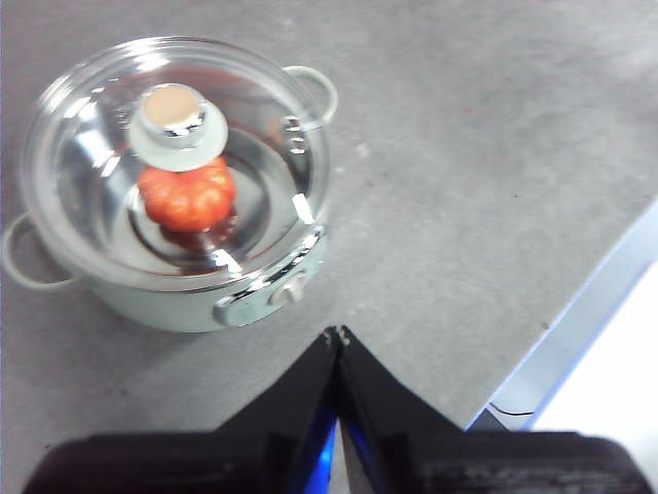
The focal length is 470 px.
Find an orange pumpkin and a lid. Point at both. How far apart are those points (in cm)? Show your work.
Orange pumpkin: pixel (186, 201), depth ≈ 38.6 cm
Lid: pixel (175, 167), depth ≈ 34.9 cm
Difference across the image ≈ 2.2 cm
Depth difference = 38.6 − 34.9 = 3.7 cm
Distance = √(difference across the image² + depth difference²) = √(2.2² + 3.7²) = 4.3 cm
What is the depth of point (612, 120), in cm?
64.6
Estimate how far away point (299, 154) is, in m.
0.423
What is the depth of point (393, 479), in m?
0.065
